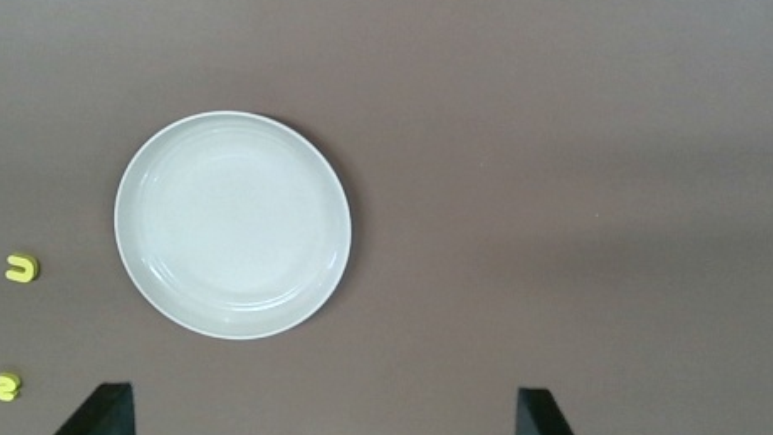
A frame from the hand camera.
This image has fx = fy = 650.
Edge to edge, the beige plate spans 20.0 cm.
